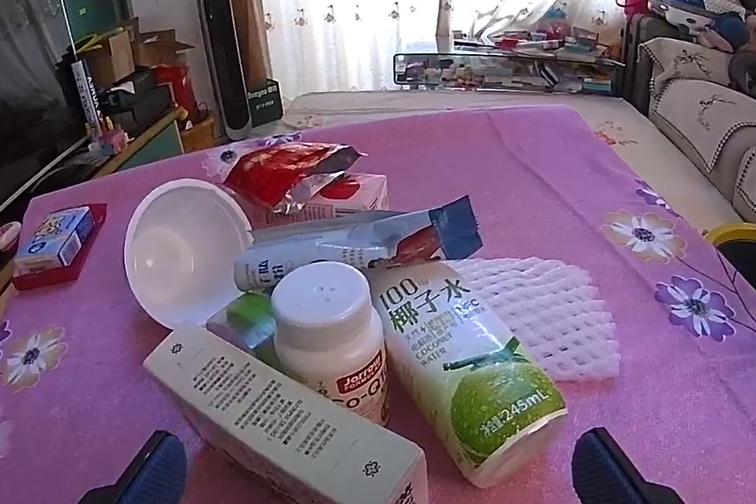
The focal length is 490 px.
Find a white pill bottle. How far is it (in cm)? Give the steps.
Pixel: (327, 338)
Edges: (275, 347), (383, 340)
Span in pixels = sqrt((383 - 275)^2 + (347 - 340)^2) = 108 px
Real span: about 4.4 cm
Distance from the camera = focal length * real span / span in pixels = 490 * 4.4 / 108 = 20.0 cm
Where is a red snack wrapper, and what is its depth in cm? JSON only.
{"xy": [279, 172], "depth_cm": 31.7}
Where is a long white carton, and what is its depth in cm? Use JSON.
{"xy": [345, 469], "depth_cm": 14.3}
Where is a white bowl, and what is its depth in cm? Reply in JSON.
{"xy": [188, 232], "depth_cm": 30.3}
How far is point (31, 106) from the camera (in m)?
1.352
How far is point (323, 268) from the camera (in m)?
0.199
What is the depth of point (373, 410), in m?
0.218
